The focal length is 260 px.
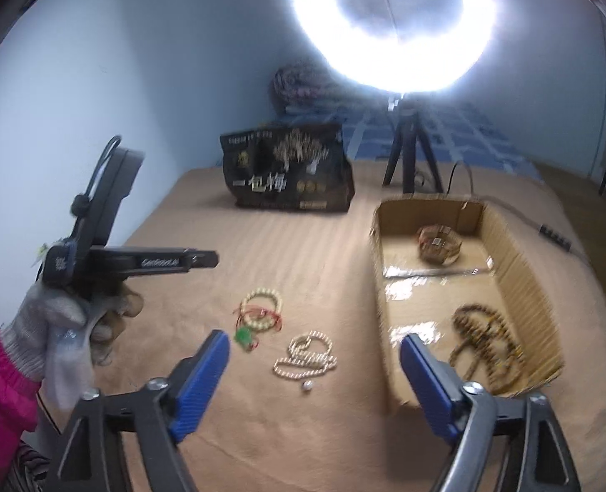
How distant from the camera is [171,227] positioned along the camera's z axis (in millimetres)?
511

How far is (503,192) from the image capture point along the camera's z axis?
1.317ft

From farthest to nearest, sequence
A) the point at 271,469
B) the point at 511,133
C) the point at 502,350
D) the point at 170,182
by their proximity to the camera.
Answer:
1. the point at 511,133
2. the point at 170,182
3. the point at 502,350
4. the point at 271,469

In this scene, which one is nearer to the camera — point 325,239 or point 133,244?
point 325,239

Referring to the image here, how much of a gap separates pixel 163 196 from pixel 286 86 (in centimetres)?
76.4

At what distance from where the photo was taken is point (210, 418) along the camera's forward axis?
0.704 feet

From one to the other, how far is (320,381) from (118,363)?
303 millimetres

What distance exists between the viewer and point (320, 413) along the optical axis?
0.205 m

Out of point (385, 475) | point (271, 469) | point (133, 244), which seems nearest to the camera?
point (385, 475)

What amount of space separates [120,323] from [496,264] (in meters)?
0.426

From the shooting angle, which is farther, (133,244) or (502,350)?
(133,244)

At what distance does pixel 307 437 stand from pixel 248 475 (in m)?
0.074

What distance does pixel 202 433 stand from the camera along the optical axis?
0.661ft

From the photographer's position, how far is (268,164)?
1.437ft

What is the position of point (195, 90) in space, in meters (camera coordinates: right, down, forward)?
(-0.347, -0.502, 0.659)

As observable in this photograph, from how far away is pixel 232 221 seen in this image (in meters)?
0.473

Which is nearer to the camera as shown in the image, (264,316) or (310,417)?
(310,417)

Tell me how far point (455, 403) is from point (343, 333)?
0.214 meters

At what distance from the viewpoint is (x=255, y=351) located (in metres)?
0.268

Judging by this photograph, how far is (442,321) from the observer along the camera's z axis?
0.795 ft

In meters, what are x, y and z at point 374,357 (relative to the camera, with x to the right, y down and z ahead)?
(0.073, 0.113, 0.237)

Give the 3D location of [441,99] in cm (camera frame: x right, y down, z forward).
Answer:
(77.2, -85.1, 112.5)

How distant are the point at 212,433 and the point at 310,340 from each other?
152mm
